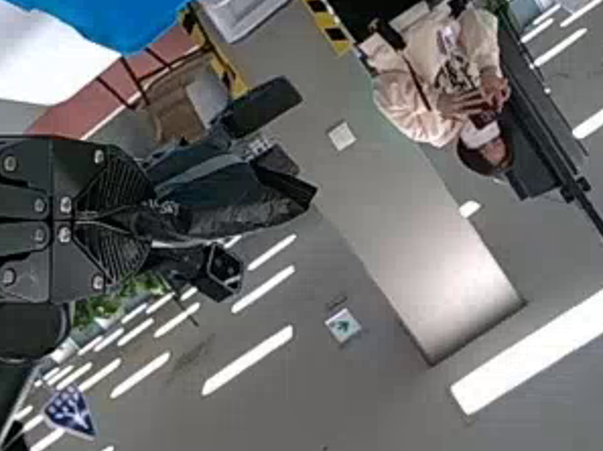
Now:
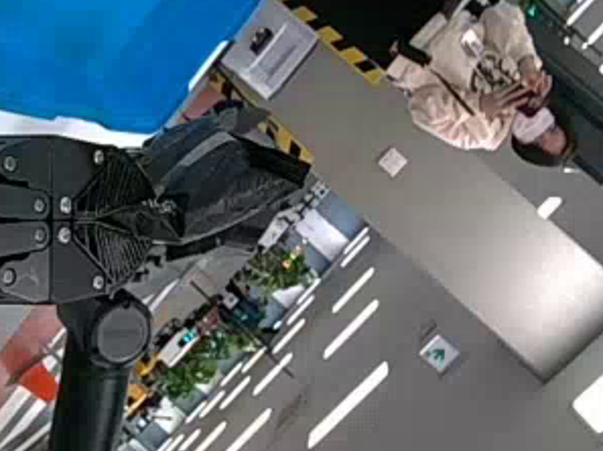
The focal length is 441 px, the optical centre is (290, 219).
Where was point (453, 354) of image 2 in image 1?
[356, 328]
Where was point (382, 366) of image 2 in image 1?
[287, 329]
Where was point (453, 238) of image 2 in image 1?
[382, 222]
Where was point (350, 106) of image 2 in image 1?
[312, 71]
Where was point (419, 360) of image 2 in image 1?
[323, 329]
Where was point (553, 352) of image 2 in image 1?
[444, 339]
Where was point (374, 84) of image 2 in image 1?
[340, 55]
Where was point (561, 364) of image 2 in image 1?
[449, 351]
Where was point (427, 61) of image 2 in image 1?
[401, 47]
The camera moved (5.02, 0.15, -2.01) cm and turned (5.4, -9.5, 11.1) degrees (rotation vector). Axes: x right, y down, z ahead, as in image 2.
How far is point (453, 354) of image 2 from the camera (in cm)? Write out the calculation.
Match in image 1: (356, 328)
Lens distortion: small
With the camera's turn undone = (356, 328) rotated by (-5.4, 9.5, -11.1) degrees = (462, 356)
Disparity in x = 462 - 453 = 9 px, too small to triangulate
Depth by eye ≈ 332.1 cm
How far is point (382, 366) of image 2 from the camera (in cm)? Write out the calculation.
Match in image 1: (287, 329)
Lens distortion: small
With the camera's turn undone = (287, 329) rotated by (-5.4, 9.5, -11.1) degrees = (388, 368)
Disparity in x = 388 - 382 = 6 px, too small to triangulate
Depth by eye ≈ 407.0 cm
